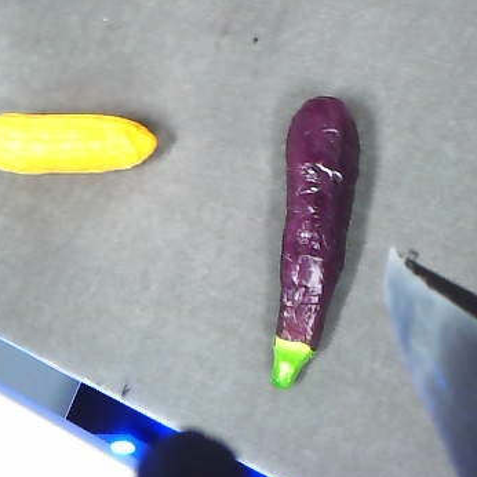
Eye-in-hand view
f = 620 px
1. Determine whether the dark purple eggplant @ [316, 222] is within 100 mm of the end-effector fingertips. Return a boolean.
False
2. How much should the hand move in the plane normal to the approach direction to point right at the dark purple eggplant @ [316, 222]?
Right 76 mm and down 90 mm
